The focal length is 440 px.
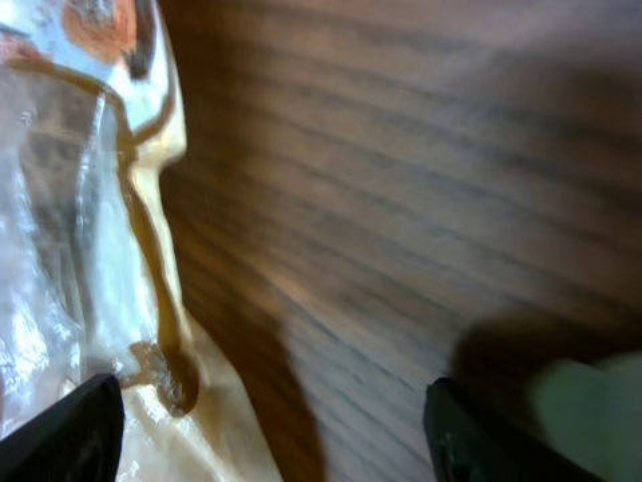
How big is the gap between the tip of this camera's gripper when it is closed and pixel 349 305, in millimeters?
28

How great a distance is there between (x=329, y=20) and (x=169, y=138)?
0.05 metres

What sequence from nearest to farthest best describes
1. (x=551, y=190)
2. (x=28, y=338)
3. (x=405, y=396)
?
(x=551, y=190) → (x=405, y=396) → (x=28, y=338)

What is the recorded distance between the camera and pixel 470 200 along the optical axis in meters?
0.09

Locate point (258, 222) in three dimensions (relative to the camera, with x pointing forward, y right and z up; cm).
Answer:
(11.6, -1.7, 0.5)

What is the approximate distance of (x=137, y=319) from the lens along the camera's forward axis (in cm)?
11.2

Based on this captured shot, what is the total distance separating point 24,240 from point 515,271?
130 millimetres

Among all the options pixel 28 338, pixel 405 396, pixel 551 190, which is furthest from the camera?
pixel 28 338

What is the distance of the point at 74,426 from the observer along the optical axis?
7.0 cm

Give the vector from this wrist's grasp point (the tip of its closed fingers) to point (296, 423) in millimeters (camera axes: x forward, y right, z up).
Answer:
(28, 1, -18)

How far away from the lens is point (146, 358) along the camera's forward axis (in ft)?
0.37

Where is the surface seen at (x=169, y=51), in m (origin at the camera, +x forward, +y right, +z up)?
(0.108, -0.039, 0.048)

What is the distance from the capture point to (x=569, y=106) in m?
0.08

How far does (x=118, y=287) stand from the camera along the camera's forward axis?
4.42 inches

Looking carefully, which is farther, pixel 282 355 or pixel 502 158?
pixel 282 355

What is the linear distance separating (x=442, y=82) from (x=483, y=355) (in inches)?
2.29

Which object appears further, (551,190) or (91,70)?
(91,70)

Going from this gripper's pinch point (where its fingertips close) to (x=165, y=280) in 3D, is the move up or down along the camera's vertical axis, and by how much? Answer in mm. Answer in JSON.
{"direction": "up", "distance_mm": 24}

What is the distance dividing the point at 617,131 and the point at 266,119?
0.238 feet

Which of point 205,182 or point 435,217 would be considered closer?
point 435,217

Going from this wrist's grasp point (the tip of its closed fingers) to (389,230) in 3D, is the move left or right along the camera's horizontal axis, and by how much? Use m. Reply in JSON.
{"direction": "right", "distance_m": 0.024}

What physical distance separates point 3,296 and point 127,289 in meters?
0.05

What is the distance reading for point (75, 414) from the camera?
0.07 metres

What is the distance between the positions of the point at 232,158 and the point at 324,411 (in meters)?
0.07

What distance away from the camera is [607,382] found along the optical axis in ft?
0.28

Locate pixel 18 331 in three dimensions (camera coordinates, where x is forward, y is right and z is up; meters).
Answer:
(0.129, -0.095, -0.029)

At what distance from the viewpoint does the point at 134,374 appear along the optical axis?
0.371 feet
